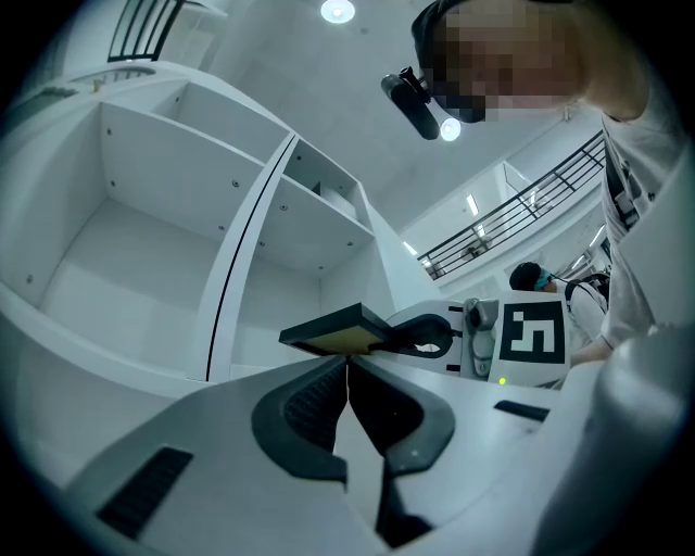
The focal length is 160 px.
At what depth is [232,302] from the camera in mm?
129

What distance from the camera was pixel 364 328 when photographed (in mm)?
140

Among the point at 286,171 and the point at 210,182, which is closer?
the point at 210,182

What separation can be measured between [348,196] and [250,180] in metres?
0.43

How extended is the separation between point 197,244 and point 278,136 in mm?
432

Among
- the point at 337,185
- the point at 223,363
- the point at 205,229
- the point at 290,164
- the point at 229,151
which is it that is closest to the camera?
the point at 223,363

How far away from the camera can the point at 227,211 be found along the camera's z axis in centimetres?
30.3

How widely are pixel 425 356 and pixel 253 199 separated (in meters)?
0.29

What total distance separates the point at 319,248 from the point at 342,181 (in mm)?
342

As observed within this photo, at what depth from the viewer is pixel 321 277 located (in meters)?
0.56

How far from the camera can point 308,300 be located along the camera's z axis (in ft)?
1.61

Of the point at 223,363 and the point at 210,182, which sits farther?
the point at 210,182

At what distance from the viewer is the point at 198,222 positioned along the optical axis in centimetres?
30.5

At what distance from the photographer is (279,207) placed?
31.9cm

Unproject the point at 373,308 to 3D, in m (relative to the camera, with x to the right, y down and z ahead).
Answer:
(0.056, 0.071, 0.360)

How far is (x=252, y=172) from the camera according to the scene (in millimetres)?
249

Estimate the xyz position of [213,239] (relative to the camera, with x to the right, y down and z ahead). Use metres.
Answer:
(-0.355, -0.100, 0.356)

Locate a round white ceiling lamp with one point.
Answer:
(339, 10)
